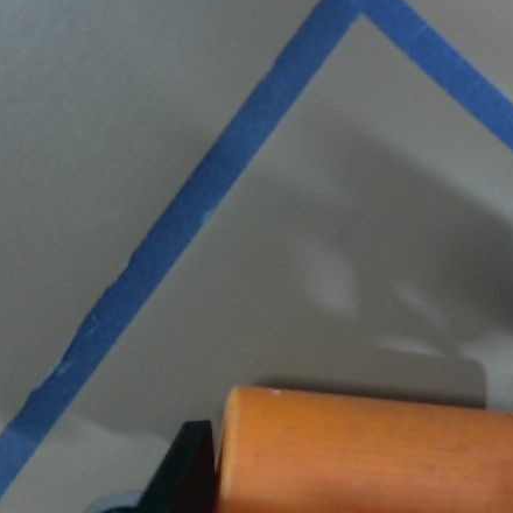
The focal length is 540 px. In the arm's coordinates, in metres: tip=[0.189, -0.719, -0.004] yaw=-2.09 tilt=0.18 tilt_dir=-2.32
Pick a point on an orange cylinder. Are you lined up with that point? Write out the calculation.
Orange cylinder: pixel (379, 450)
Where the gripper would land: (378, 429)
Offset right in the picture ≈ -0.007 m
Offset up in the picture ≈ 0.010 m (as if seen from straight overhead; perspective puts the point's pixel below the landing spot)
Picture right, in the arm's axes = (cos(yaw), sin(yaw)) = (cos(-2.09), sin(-2.09)) = (-0.496, -0.868)
Picture up, in the arm's axes = (-sin(yaw), cos(yaw)) = (0.868, -0.496)
Move = offset right · picture right + offset up · picture up = -0.007 · (-0.496, -0.868) + 0.010 · (0.868, -0.496) = (0.012, 0.001) m
New position = tip + move = (0.189, -0.719) + (0.012, 0.001) = (0.201, -0.718) m
Distance to move = √(0.012² + 0.001²) = 0.012 m
Lined up (within 0.02 m)? 0.012 < 0.02, so yes
